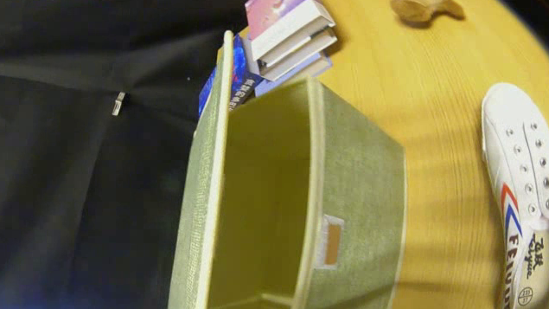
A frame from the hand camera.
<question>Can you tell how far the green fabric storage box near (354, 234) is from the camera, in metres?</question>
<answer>0.218 metres</answer>
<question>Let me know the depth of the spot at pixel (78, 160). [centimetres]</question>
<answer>83.2 centimetres</answer>
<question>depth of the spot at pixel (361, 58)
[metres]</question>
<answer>0.425 metres</answer>
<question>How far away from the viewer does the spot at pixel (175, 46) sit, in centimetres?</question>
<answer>91.2 centimetres</answer>
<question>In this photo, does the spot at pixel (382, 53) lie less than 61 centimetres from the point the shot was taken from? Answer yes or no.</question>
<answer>yes</answer>
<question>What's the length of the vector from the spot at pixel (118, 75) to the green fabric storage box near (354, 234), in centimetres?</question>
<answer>105.7 centimetres</answer>
